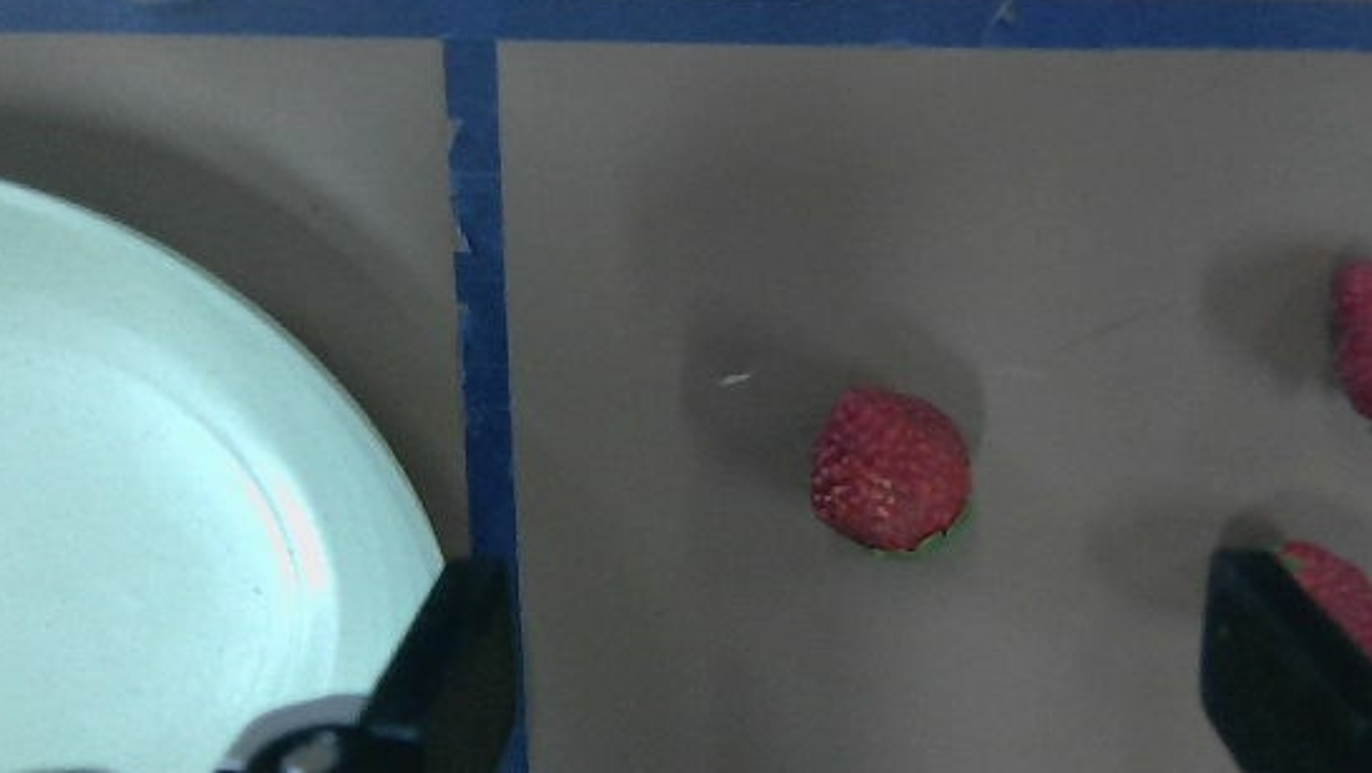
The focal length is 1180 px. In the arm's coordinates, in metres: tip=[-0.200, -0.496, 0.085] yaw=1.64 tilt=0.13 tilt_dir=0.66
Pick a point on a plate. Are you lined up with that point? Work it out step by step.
Plate: pixel (192, 547)
Spot straight below the gripper: (805, 365)
Gap right in the picture: about -0.124 m
Gap up in the picture: about -0.031 m
Picture right, in the arm's axes = (cos(yaw), sin(yaw)) = (cos(1.64), sin(1.64)) = (-0.069, 0.998)
Picture up, in the arm's axes = (-sin(yaw), cos(yaw)) = (-0.998, -0.069)
Move = gap right * picture right + gap up * picture up = -0.124 * (-0.069, 0.998) + (-0.031) * (-0.998, -0.069) = (0.039, -0.122) m
Target = tip + move = (-0.200, -0.496) + (0.039, -0.122) = (-0.161, -0.618) m
Length of the move = sqrt(0.039^2 + (-0.122)^2) = 0.128 m
Lined up (within 0.02 m)? 0.128 >= 0.02, so no
